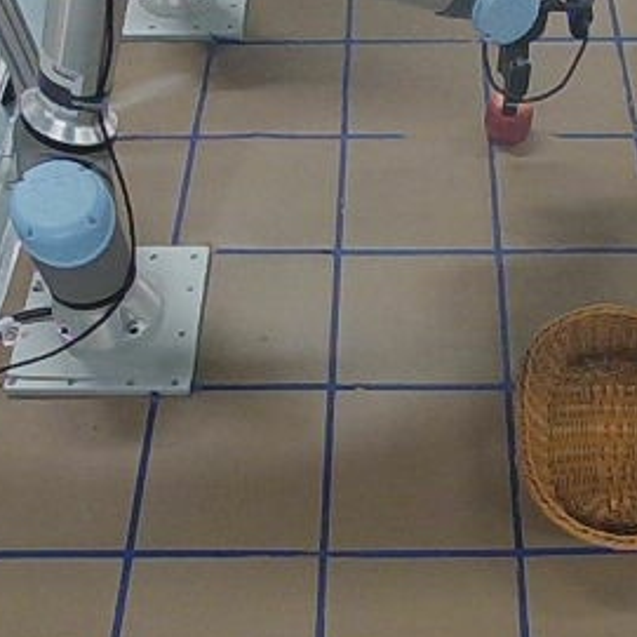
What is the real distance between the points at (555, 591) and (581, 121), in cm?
81.7
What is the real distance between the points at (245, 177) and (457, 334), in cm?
44.6
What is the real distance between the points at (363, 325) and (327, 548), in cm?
34.1
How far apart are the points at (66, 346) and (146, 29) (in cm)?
69.2
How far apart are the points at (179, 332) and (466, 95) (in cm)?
64.8
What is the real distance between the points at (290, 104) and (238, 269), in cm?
35.4
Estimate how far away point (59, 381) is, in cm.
117.7
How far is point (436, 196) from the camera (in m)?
1.351
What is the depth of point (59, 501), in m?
1.096
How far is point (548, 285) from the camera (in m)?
1.266
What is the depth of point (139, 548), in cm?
106.8
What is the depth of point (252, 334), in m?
1.223
